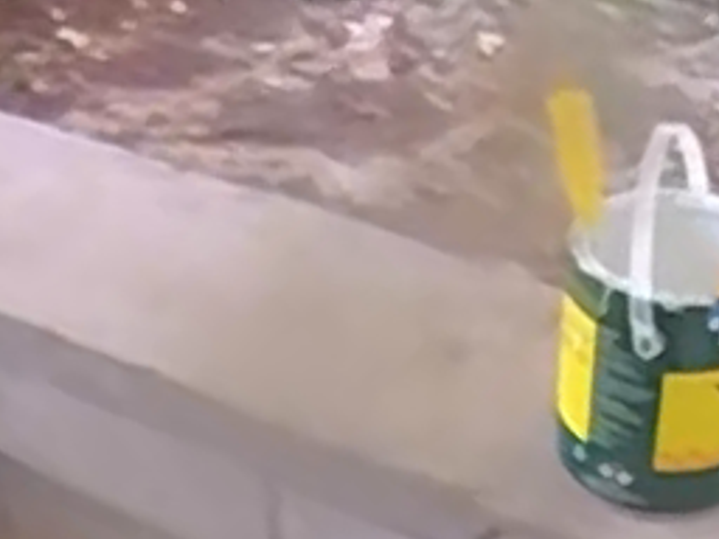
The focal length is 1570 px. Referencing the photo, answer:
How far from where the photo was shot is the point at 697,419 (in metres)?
1.18

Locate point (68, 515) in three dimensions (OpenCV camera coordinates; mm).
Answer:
(-312, 263, 1702)

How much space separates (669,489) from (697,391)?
0.11 meters

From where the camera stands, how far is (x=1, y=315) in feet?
4.86

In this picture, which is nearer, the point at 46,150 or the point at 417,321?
the point at 417,321

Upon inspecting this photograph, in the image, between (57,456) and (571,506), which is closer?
(571,506)

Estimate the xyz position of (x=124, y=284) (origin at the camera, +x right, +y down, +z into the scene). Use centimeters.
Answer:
(-22.0, 1.4, 147.8)

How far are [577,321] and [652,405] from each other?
0.09 metres

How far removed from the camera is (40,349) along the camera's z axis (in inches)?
57.98

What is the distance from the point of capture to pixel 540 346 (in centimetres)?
138.5

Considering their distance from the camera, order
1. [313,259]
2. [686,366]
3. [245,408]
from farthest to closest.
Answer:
1. [313,259]
2. [245,408]
3. [686,366]

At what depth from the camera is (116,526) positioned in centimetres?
168.8

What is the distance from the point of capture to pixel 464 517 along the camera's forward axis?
1.26 metres

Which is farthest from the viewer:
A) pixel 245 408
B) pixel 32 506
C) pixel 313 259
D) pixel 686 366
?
pixel 32 506

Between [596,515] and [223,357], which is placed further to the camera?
[223,357]

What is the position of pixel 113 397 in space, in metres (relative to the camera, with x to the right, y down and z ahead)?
(-0.223, 0.115, 1.431)

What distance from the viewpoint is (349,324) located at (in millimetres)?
1429

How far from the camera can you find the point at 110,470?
153.8 cm

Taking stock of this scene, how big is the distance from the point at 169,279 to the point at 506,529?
431 millimetres

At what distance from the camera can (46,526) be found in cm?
171.0

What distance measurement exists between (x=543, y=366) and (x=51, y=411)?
48.8cm

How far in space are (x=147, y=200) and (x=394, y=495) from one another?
45.3 cm

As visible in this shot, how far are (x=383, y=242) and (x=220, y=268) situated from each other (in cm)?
16.9
